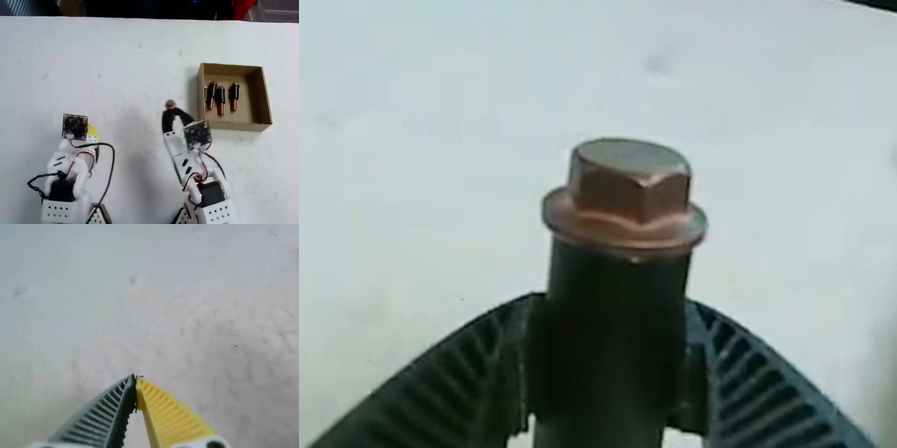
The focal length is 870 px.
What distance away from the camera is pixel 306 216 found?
310 millimetres

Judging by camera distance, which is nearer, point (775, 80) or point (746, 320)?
point (746, 320)

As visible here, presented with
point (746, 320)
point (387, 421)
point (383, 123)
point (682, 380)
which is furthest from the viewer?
point (383, 123)

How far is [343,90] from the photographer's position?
369mm

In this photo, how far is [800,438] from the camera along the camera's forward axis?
0.329 feet

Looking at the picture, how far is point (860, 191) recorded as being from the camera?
33.0 cm

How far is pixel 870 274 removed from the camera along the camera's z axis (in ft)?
0.972

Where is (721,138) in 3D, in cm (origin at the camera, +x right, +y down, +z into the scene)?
(5.0, -3.5, 35.2)

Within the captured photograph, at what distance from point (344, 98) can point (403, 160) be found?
0.051m

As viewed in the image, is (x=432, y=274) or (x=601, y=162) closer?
(x=601, y=162)

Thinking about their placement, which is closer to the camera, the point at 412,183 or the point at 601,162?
the point at 601,162

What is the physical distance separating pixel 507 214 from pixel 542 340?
188 mm

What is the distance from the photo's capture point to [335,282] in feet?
0.940

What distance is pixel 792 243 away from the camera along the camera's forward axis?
1.006 ft

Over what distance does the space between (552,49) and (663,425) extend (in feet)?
0.958

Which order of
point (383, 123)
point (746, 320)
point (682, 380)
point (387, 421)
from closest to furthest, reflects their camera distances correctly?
1. point (387, 421)
2. point (682, 380)
3. point (746, 320)
4. point (383, 123)

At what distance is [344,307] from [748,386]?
0.637ft

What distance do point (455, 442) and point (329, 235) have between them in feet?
0.708

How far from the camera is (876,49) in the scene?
41.0 centimetres

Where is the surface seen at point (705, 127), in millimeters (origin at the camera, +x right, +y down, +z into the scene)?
(44, -40, 357)

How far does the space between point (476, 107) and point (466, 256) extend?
88 millimetres

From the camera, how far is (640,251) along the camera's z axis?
114 millimetres

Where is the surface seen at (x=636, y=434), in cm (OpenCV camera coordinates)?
(0.6, 3.0, 12.8)
